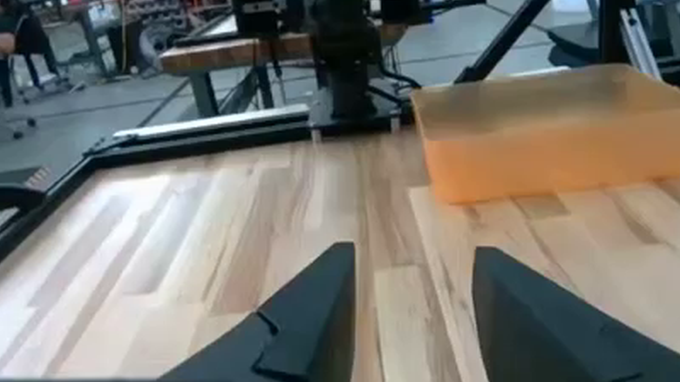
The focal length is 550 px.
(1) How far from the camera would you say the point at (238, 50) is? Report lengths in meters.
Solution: 1.716
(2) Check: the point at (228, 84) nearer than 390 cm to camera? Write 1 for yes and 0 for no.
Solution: 1
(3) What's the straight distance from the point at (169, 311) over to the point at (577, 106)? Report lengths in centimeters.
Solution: 46.9
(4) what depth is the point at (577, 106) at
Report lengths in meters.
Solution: 0.599
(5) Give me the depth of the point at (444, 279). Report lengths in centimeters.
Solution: 41.1
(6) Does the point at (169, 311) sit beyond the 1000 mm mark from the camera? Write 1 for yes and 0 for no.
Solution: 0
